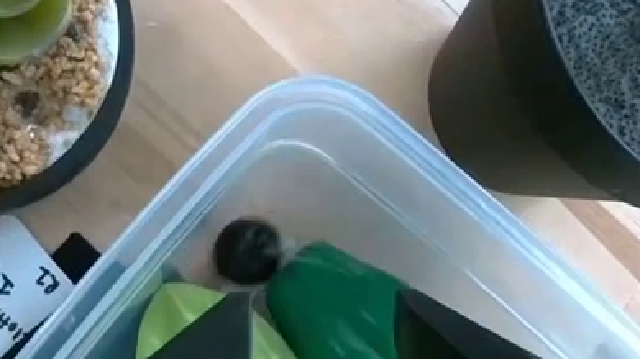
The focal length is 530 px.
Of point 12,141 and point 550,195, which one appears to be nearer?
point 12,141

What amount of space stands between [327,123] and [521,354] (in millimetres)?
78

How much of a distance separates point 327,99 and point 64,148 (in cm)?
7.3

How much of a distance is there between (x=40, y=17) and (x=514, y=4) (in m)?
0.121

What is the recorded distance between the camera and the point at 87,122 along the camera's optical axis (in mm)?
144

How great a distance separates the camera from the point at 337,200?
0.558ft

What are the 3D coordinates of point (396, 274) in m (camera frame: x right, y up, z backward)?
(0.025, -0.032, -0.179)

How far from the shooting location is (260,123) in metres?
0.126

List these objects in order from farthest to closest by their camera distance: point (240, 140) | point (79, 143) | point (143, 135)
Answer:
1. point (143, 135)
2. point (79, 143)
3. point (240, 140)

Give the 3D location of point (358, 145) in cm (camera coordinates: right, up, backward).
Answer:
(1.0, 0.9, -14.2)

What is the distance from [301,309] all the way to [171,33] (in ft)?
0.398

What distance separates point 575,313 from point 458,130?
8.8cm

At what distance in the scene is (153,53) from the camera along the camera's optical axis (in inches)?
8.21

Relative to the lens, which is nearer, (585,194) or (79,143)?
(79,143)

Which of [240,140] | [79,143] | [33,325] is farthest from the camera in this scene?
[33,325]

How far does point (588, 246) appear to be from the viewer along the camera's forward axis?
0.798 ft

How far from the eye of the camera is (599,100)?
0.506 ft

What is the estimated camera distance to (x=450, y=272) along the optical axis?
16.2cm

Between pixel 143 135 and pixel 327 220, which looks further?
pixel 143 135

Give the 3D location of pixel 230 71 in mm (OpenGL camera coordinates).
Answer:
(-36, 43, -216)

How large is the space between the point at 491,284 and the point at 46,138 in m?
0.131

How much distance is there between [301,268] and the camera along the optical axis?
6.82 inches

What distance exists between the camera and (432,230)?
0.153 metres
